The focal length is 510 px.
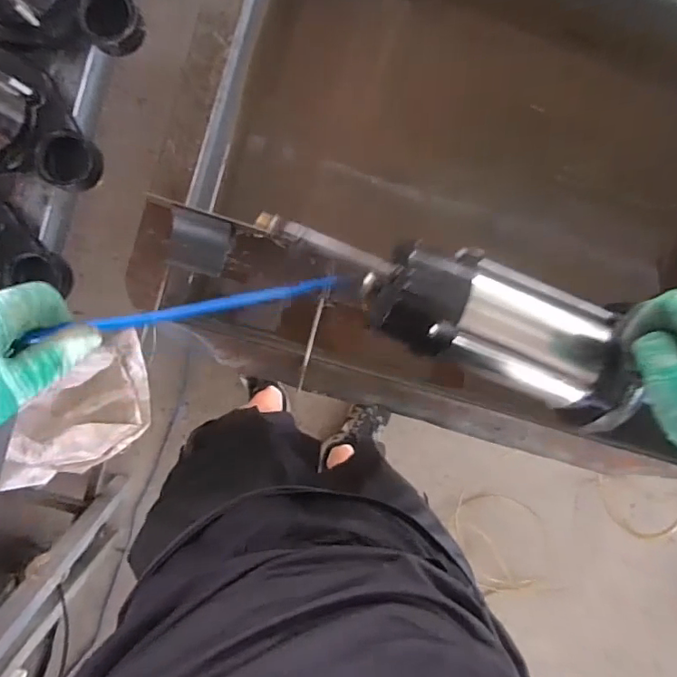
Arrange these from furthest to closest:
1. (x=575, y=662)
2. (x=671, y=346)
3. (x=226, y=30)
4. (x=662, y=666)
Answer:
(x=575, y=662), (x=662, y=666), (x=226, y=30), (x=671, y=346)

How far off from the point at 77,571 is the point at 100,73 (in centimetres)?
102.6

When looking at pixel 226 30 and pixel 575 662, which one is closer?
pixel 226 30

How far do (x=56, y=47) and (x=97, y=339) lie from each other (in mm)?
376

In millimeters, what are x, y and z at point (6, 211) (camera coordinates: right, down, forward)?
(-327, -126, 515)

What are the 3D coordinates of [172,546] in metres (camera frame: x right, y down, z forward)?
(-0.156, 0.198, 0.490)

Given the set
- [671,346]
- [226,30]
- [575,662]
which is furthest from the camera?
[575,662]

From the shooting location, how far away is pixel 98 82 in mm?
548

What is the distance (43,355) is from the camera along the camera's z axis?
30.3cm

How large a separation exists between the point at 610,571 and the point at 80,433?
1.39 m

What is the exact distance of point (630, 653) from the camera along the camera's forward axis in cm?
138.1

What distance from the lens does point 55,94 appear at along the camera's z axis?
1.650 feet

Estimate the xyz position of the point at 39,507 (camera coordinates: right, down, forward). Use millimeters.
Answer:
(-723, 411, 1266)

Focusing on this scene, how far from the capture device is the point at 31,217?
1.741ft

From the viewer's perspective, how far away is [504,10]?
2.303 feet

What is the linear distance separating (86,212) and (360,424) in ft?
2.79

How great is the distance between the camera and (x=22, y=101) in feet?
1.58

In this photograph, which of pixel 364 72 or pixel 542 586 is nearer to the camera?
pixel 364 72

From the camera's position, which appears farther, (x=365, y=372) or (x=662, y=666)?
(x=662, y=666)

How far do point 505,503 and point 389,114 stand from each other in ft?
3.70

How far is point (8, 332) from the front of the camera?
0.29 m

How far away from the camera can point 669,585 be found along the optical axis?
1.26 m

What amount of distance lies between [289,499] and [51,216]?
38.6 centimetres
